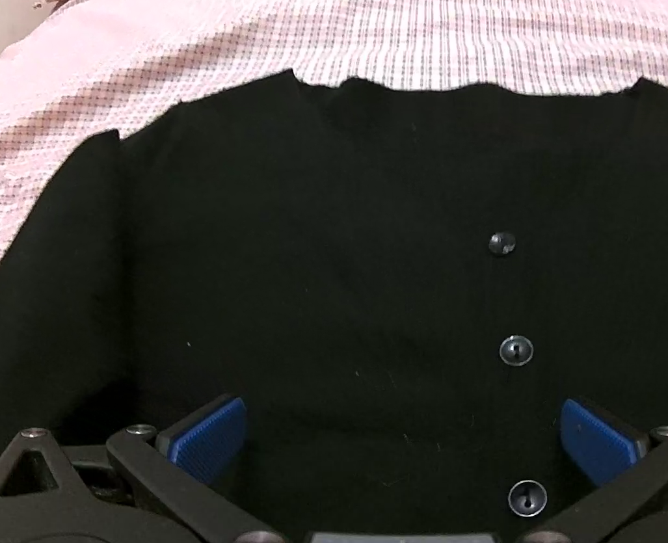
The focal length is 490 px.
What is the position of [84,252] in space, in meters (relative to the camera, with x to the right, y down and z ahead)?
(-0.117, -0.009, 0.205)

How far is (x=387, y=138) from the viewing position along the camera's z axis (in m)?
0.265

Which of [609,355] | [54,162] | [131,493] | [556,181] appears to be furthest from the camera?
[54,162]

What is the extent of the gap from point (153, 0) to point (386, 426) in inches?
24.62

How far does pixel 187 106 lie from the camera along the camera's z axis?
1.008ft

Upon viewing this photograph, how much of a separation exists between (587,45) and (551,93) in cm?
9.5

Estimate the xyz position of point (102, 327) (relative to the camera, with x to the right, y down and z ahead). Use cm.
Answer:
(-9.6, 2.2, 18.3)

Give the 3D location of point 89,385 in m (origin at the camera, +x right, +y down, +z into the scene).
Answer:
(-0.094, 0.042, 0.165)

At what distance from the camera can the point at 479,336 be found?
0.574 feet

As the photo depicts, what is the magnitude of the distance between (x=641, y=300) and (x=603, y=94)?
185 millimetres

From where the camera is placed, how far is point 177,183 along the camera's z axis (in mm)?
257

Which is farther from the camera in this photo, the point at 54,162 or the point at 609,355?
the point at 54,162

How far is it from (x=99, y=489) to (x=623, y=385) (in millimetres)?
168

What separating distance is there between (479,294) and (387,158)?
0.325 ft

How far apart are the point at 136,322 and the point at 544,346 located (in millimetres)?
170

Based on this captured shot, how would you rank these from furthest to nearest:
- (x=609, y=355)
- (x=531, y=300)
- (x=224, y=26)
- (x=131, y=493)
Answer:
(x=224, y=26) > (x=531, y=300) > (x=609, y=355) > (x=131, y=493)

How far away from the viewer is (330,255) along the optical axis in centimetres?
21.0

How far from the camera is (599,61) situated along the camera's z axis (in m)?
0.308

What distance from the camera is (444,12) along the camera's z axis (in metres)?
0.365

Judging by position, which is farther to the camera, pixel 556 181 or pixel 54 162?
pixel 54 162

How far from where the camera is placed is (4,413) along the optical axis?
16.7 cm

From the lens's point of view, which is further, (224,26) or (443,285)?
(224,26)

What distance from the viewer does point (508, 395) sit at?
0.516 feet
